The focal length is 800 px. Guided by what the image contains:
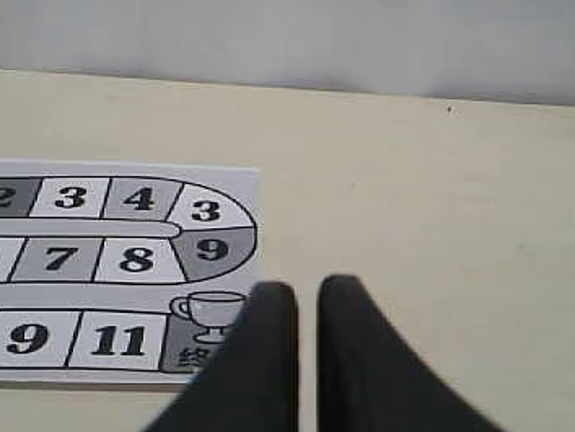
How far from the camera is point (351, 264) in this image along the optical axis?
1.608 feet

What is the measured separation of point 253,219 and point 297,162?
0.281 ft

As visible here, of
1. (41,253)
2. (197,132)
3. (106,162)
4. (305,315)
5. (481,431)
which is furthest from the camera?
(197,132)

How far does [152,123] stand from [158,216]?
0.13m

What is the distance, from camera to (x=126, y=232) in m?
0.50

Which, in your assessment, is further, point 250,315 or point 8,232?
point 8,232

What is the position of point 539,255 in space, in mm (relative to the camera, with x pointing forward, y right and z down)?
(516, 160, 24)

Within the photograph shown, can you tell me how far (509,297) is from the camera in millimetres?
476

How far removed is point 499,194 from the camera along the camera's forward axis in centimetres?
57.5

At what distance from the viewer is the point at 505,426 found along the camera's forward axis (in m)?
0.39

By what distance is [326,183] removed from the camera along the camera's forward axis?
569mm

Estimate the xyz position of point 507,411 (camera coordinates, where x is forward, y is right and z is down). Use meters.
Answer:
(0.400, 0.106, 0.093)

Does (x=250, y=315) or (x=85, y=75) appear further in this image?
(x=85, y=75)

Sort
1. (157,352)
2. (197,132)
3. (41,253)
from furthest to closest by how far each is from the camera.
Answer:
(197,132) → (41,253) → (157,352)

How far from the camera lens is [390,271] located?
1.603 ft

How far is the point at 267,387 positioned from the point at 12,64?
669 mm

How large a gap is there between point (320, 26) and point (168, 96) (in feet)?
0.47

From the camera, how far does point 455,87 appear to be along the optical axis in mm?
707

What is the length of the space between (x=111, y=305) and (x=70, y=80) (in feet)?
1.01

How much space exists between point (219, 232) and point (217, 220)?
13 millimetres

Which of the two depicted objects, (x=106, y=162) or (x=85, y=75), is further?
(x=85, y=75)

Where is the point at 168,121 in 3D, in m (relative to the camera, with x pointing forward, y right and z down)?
(0.633, -0.095, -0.075)

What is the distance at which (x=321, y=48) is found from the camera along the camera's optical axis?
68.5cm
